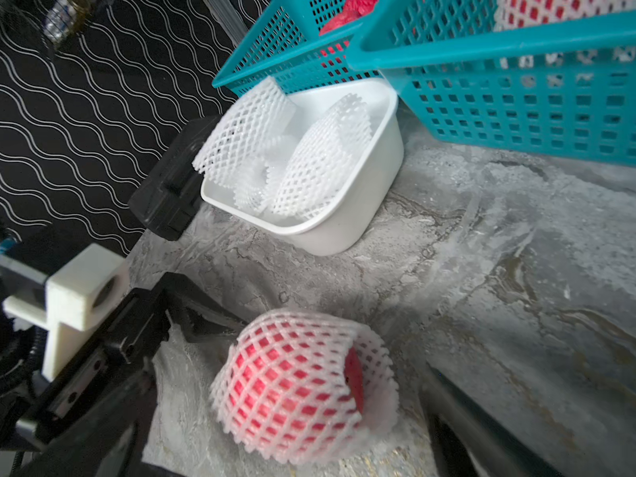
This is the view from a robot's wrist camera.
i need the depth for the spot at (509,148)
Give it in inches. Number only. 8.2
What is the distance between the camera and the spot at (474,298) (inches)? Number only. 7.2
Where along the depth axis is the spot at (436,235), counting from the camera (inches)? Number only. 8.6
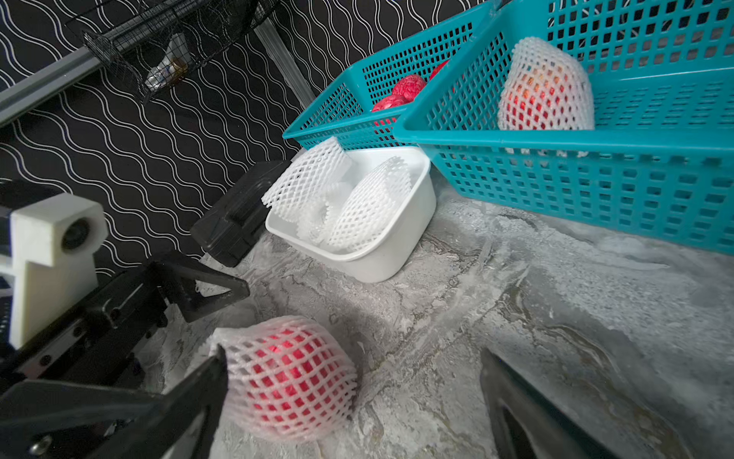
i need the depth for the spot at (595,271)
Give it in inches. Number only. 7.6
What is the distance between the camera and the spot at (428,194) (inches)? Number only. 11.1
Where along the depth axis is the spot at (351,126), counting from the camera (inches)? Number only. 15.3
